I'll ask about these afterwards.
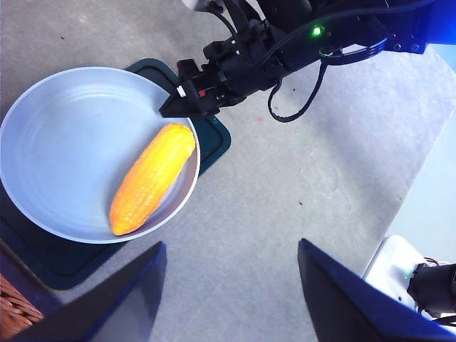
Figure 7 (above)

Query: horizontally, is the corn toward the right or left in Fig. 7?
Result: left
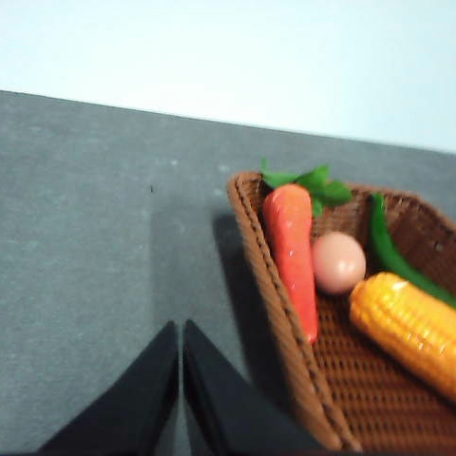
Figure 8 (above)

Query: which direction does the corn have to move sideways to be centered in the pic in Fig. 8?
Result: left
